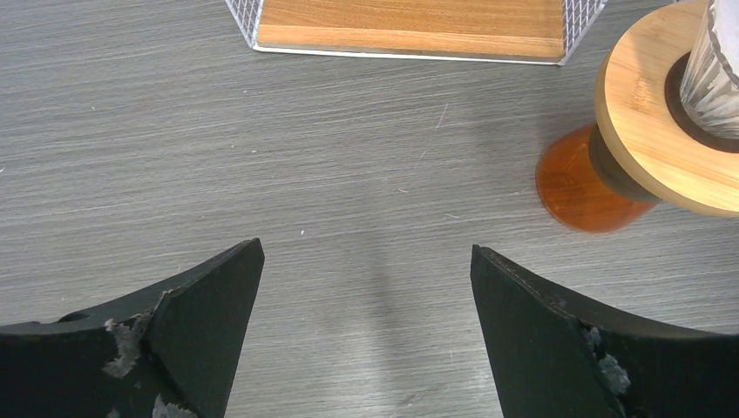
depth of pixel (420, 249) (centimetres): 32.3
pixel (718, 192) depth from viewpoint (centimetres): 17.9
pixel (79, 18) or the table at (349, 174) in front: table at (349, 174)
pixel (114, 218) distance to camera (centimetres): 34.5
